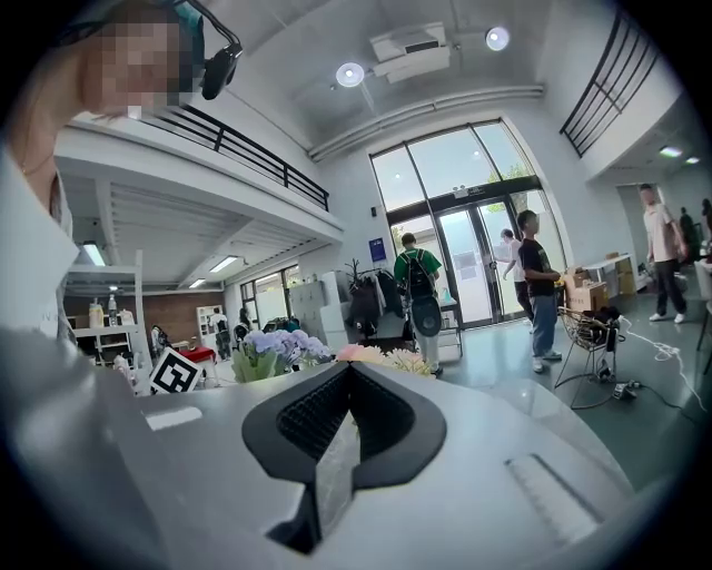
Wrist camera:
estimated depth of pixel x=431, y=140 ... 119.3 inches
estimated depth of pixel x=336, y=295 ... 128.5 inches
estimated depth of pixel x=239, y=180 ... 62.5 inches
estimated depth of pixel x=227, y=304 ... 199.7 inches
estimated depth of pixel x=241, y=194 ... 63.5 inches
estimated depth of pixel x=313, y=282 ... 137.2 inches
